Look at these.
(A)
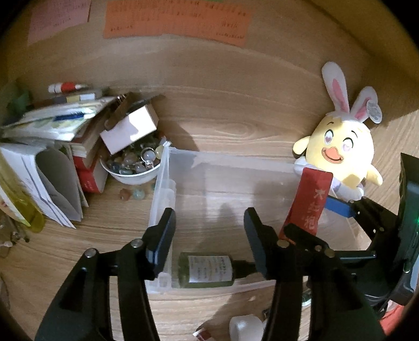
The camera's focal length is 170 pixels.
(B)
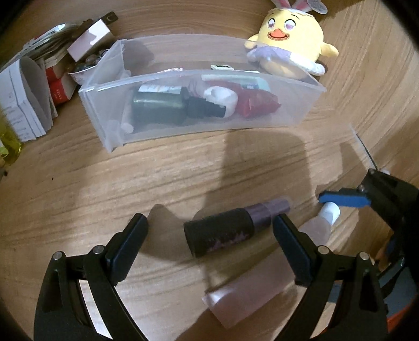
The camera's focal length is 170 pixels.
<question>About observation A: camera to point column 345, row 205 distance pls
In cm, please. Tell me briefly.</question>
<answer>The scene depth at point column 345, row 205 is 14.9 cm.</answer>
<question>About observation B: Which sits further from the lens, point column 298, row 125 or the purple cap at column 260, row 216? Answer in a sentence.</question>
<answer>Measured from the camera, the farther of the purple cap at column 260, row 216 and point column 298, row 125 is point column 298, row 125.</answer>
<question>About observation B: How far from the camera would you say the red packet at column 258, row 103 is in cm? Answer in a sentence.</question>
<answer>Along the camera's viewing axis, the red packet at column 258, row 103 is 15.6 cm out.</answer>
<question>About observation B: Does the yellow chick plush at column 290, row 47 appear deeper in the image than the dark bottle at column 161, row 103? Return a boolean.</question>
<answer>True</answer>
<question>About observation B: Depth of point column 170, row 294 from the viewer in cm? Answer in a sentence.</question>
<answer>The camera is separated from point column 170, row 294 by 9.3 cm.</answer>
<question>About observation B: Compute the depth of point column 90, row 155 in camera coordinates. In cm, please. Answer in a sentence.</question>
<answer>The range from the camera to point column 90, row 155 is 14.5 cm.</answer>
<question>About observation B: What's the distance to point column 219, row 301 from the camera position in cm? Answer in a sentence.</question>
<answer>In camera coordinates, point column 219, row 301 has a depth of 8.7 cm.</answer>
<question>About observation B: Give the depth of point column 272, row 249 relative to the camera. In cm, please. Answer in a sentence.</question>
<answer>From where the picture was taken, point column 272, row 249 is about 12.0 cm away.</answer>
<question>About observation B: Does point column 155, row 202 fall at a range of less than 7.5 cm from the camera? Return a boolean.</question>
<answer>False</answer>
